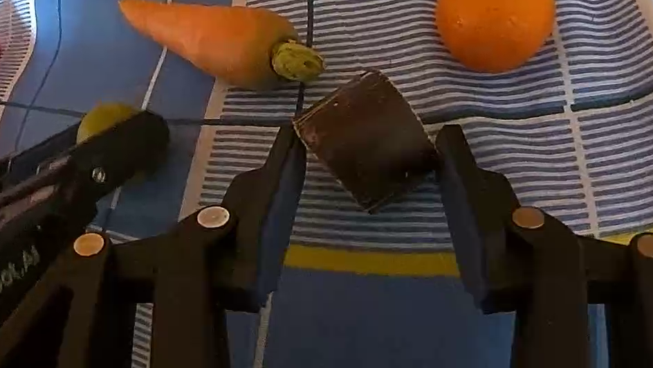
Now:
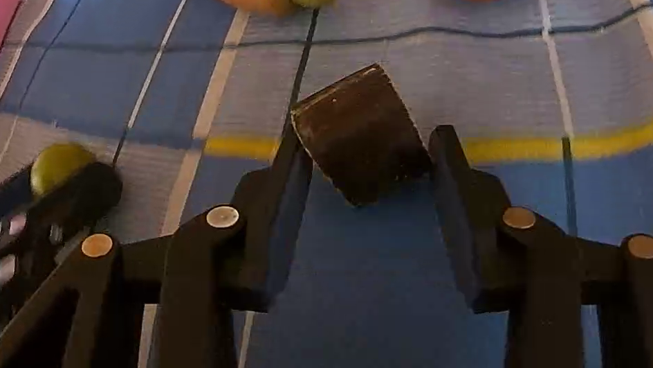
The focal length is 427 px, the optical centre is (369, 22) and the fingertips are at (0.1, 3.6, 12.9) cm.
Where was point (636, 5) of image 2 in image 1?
out of view
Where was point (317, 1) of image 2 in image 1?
[303, 75]
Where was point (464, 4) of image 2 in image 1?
[473, 76]
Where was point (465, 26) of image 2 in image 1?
[474, 103]
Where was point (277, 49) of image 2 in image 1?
[262, 127]
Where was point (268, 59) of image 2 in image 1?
[252, 139]
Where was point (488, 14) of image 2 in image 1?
[501, 89]
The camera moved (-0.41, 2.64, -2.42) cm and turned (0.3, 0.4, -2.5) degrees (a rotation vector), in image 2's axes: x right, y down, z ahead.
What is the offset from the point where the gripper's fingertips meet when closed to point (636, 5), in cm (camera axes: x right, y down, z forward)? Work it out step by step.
Same point in image 1: out of view, so can't triangulate
Depth by eye ≈ 13.9 cm
Right of the camera ≈ 10.2 cm
Down from the camera ≈ -0.6 cm
Offset = (right, down, depth) - fingertips = (10.2, -0.6, 13.9) - (0.1, 3.6, 12.9) = (10.1, -4.2, 1.0) cm
Between the fingers? no
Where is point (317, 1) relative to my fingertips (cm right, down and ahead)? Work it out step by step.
Same point in image 1: (303, 75)
Lens distortion: small
With the camera's turn undone = (303, 75) rotated by (-0.3, -0.4, 2.5) degrees = (298, 74)
Parallax in y = 74 - 1 = 73 px
Pixels from centre = 74 - 22 = 52 px
Depth = (focal length · move down - pixels from centre · move ahead) / parallax = (427 · 2.64 - 52 · (-2.42)) / 73 = (1127.28 - (-125.84)) / 73 = 1253.12 / 73 = 17.2 cm
Right of the camera = (x - centre x) · depth / focal length = (317 - 369) · 17.2 / 427 = -2.1 cm
Down from the camera = (y - centre y) · depth / focal length = (1 - 22) · 17.2 / 427 = -0.8 cm
Offset = (right, down, depth) - fingertips = (-2.1, -0.8, 17.2) - (0.1, 3.6, 12.9) = (-2.2, -4.4, 4.3) cm
Between the fingers? no
